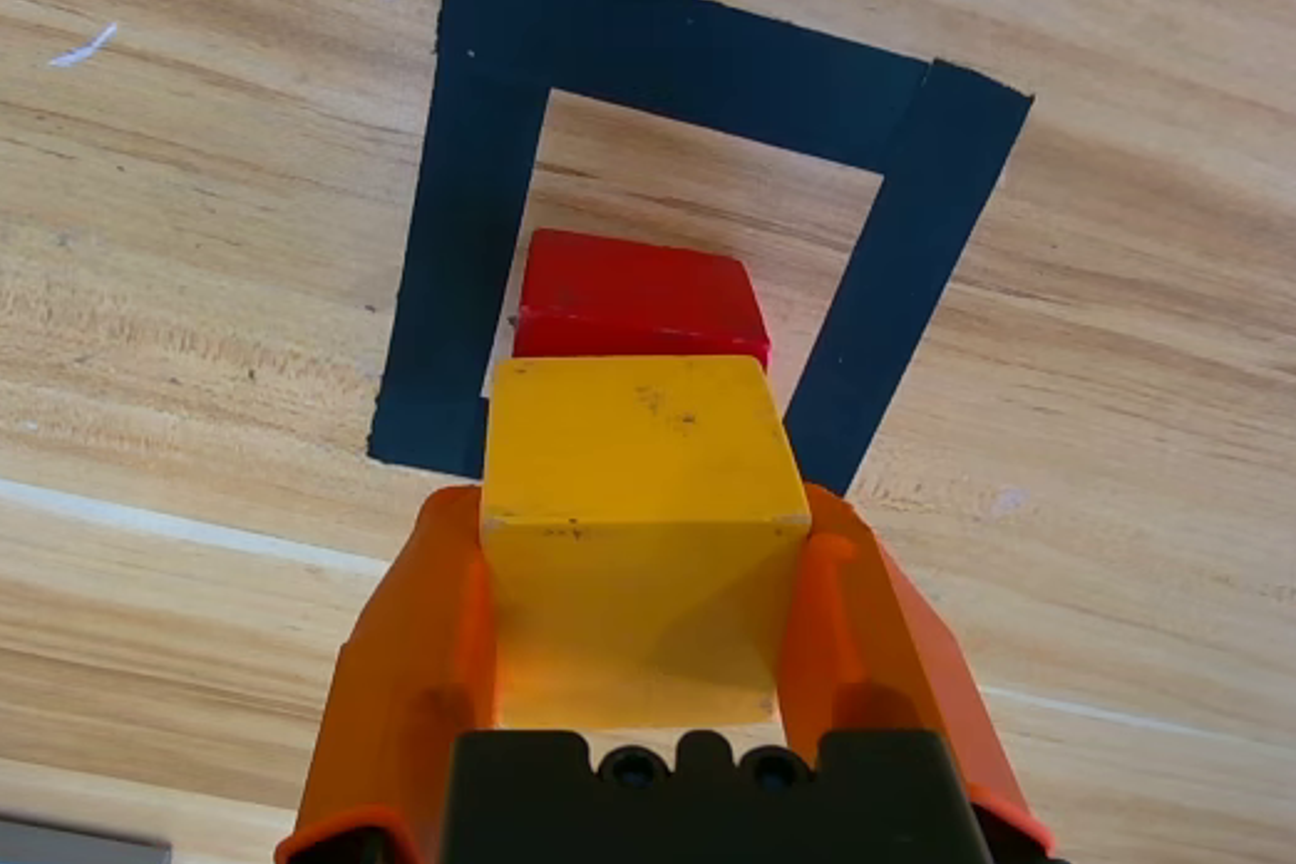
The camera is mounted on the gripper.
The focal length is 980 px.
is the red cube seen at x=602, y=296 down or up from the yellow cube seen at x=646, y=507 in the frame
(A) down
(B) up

B

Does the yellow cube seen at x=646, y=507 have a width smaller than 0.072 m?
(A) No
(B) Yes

B

